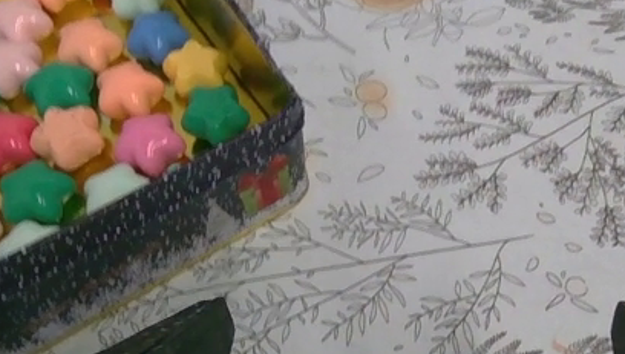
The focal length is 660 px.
distance the point at column 487, row 265 and the point at column 114, row 127
Give it in centimetres. Answer in JSON. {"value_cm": 14.7}
Estimate depth: the point at column 54, row 100. Give it in centimetres. Answer in JSON. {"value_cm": 25.7}
How much distance separates the camera from the point at column 65, row 36 (centimetres)? Answer in JSON. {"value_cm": 27.3}
From where the camera stands, is the point at column 385, row 347 or the point at column 35, row 270 closer? Answer in JSON. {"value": "point at column 35, row 270"}
